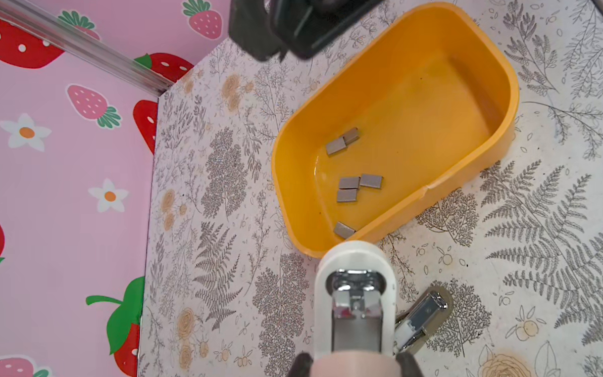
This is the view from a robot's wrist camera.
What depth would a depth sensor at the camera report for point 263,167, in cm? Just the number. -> 50.6
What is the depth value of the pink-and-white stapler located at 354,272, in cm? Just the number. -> 9.6
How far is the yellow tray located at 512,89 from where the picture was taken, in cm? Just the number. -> 23.1
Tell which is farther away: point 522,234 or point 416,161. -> point 416,161
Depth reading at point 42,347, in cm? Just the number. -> 54.2
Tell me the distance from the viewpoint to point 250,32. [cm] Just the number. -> 11.5
